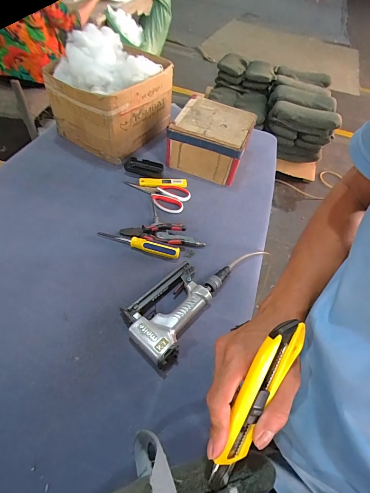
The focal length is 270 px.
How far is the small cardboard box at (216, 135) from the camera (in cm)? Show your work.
Edge pixels: (169, 125), (244, 151)
Physical size parallel to the image plane ≈ 24.1 cm
Apparent size = √((244 − 169)² + (151 − 125)²) = 79 px
Distance from the camera = focal length × physical size / apparent size = 270 × 24.1 / 79 = 82.4 cm
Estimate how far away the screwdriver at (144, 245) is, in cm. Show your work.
Edge pixels: (97, 233), (179, 254)
Physical size parallel to the image plane ≈ 19.7 cm
Apparent size = √((179 − 97)² + (254 − 233)²) = 85 px
Distance from the camera = focal length × physical size / apparent size = 270 × 19.7 / 85 = 62.6 cm
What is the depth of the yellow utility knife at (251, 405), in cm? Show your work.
Edge pixels: (296, 320), (209, 485)
Physical size parallel to the image plane ≈ 16.3 cm
Apparent size = √((296 − 209)² + (485 − 320)²) = 187 px
Distance from the camera = focal length × physical size / apparent size = 270 × 16.3 / 187 = 23.5 cm
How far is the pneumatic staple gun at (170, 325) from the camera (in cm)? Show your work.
Edge pixels: (225, 266), (160, 369)
Physical size parallel to the image plane ≈ 24.5 cm
Apparent size = √((225 − 160)² + (369 − 266)²) = 122 px
Distance from the camera = focal length × physical size / apparent size = 270 × 24.5 / 122 = 54.2 cm
